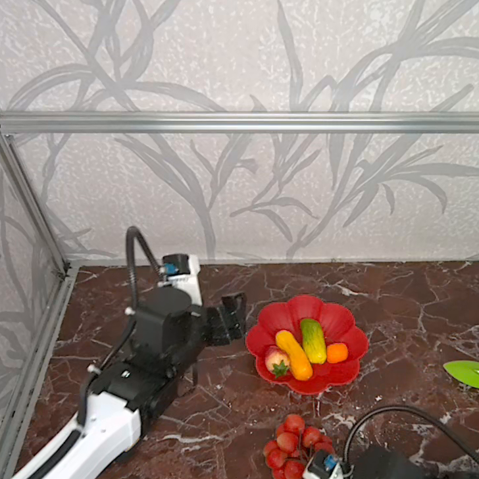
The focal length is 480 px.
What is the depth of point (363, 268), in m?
1.234
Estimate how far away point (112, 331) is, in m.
1.110
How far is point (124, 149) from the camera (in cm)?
103.2
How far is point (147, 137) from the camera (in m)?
1.006
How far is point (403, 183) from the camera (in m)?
1.113
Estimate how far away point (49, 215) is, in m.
1.153
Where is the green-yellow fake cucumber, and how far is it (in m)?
(312, 333), 1.044 m
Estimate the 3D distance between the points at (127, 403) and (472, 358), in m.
0.799
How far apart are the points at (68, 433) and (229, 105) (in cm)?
71.0
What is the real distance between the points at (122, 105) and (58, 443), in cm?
71.0
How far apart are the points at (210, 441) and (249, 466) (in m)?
0.090
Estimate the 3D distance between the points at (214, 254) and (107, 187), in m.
0.311
